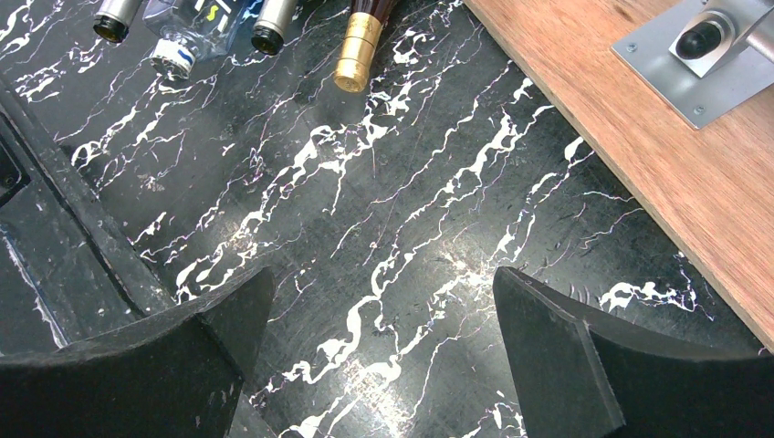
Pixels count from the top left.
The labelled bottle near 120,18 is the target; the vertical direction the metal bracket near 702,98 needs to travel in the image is up.
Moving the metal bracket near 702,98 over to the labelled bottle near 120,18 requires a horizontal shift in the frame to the left.
